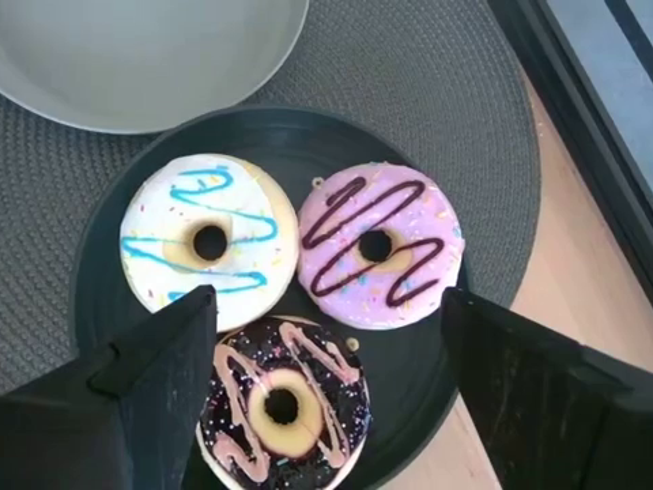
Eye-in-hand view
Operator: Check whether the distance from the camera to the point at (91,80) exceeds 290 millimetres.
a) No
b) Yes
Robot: a)
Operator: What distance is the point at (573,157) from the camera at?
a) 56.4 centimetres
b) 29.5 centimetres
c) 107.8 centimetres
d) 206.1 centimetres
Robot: b)
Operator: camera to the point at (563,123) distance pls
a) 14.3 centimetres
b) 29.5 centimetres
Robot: b)
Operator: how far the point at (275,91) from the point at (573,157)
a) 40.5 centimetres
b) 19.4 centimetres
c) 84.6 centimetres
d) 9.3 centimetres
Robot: b)
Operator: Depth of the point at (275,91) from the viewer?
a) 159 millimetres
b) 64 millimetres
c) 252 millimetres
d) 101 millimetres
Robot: c)
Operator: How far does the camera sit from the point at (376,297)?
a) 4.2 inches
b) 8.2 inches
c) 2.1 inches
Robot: b)
